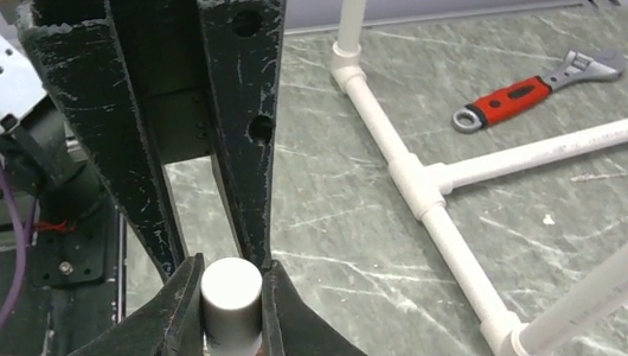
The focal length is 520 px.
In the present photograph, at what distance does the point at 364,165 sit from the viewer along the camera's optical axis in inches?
23.02

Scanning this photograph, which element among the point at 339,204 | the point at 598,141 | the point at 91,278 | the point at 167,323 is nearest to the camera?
the point at 167,323

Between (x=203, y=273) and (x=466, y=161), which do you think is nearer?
(x=203, y=273)

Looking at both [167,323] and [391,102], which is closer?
[167,323]

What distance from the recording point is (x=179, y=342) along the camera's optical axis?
0.278 feet

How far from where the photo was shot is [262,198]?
15.6 centimetres

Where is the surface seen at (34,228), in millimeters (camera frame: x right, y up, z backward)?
(-278, -50, -481)

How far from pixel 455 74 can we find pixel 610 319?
0.335m

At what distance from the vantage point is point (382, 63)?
688 mm

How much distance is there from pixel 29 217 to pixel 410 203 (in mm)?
379

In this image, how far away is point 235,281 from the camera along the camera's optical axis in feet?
0.410

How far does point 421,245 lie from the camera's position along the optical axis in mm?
528

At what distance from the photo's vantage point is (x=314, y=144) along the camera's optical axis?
0.598m

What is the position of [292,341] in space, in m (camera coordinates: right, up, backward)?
(-0.004, -0.027, -0.085)

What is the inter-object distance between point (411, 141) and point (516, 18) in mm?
286

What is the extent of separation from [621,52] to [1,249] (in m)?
0.768

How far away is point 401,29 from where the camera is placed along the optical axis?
0.733 metres
